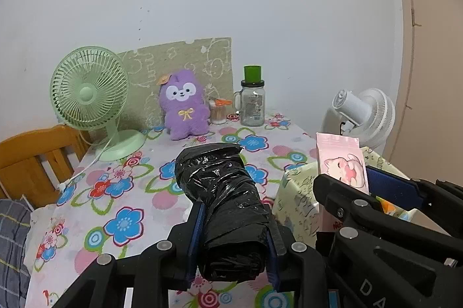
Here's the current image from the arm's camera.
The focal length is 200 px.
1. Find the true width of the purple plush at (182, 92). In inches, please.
5 in wide.
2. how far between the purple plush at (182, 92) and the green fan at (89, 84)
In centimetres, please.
Straight line: 28 cm.
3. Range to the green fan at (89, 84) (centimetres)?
It's about 35 cm away.
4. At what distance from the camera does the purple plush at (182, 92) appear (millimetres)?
I'd say 565 mm.
